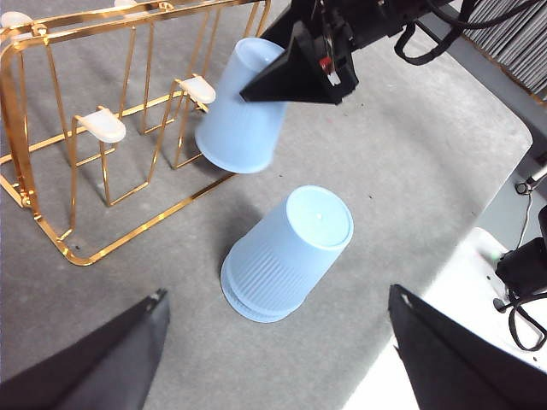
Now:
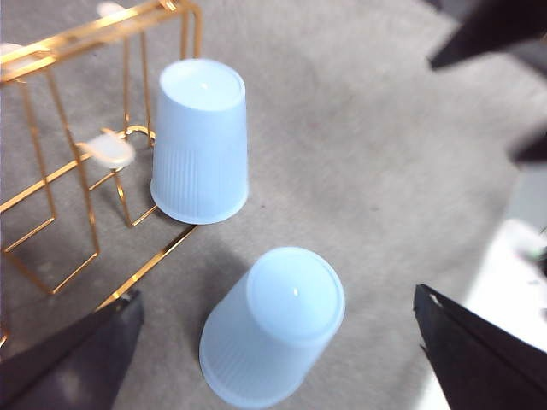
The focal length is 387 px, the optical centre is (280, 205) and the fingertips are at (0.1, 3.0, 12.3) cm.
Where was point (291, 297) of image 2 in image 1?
[316, 218]
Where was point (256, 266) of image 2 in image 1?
[292, 195]
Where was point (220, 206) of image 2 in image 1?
[254, 159]
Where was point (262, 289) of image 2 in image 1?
[296, 210]
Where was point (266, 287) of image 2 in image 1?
[299, 209]
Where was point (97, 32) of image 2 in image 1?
[189, 3]
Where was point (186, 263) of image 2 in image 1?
[215, 206]
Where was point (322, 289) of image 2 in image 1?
[338, 217]
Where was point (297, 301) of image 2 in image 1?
[320, 222]
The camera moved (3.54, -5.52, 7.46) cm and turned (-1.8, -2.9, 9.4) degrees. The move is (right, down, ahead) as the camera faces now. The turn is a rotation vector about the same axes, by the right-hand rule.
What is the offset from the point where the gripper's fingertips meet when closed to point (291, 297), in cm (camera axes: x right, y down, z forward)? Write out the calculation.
Same point in image 1: (316, 218)
Lens distortion: small
Corrected for the turn = (316, 218) rotated by (1.8, 2.9, -9.4) degrees = (336, 198)
Parallax in y = 198 - 297 = -99 px
Pixels from centre = 198 - 205 = -7 px
Depth = (focal length * move down - pixels from centre * move ahead) / parallax = (387 * (-5.52) - (-7) * 7.46) / (-99) = (-2136.24 - (-52.22)) / (-99) = -2084.02 / (-99) = 21.1 cm
Right of the camera = (x - centre x) * depth / focal length = (291 - 280) * 21.1 / 387 = 0.6 cm
Down from the camera = (y - centre y) * depth / focal length = (297 - 205) * 21.1 / 387 = 5.0 cm
From the fingertips = (right, down, depth) - fingertips = (0.6, 5.0, 21.1) - (0.1, 3.0, 12.3) = (0.5, 2.0, 8.8) cm
Between the fingers? no
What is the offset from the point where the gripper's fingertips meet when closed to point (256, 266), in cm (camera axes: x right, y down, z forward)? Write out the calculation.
Same point in image 1: (292, 195)
Lens distortion: small
Corrected for the turn = (292, 195) rotated by (1.8, 2.9, -9.4) degrees = (309, 179)
Parallax in y = 179 - 266 = -87 px
Pixels from centre = 179 - 205 = -26 px
Depth = (focal length * move down - pixels from centre * move ahead) / parallax = (387 * (-5.52) - (-26) * 7.46) / (-87) = (-2136.24 - (-193.96)) / (-87) = -1942.28 / (-87) = 22.3 cm
Right of the camera = (x - centre x) * depth / focal length = (256 - 280) * 22.3 / 387 = -1.4 cm
Down from the camera = (y - centre y) * depth / focal length = (266 - 205) * 22.3 / 387 = 3.5 cm
From the fingertips = (right, down, depth) - fingertips = (-1.4, 3.5, 22.3) - (0.1, 3.0, 12.3) = (-1.5, 0.5, 10.0) cm
Between the fingers? no
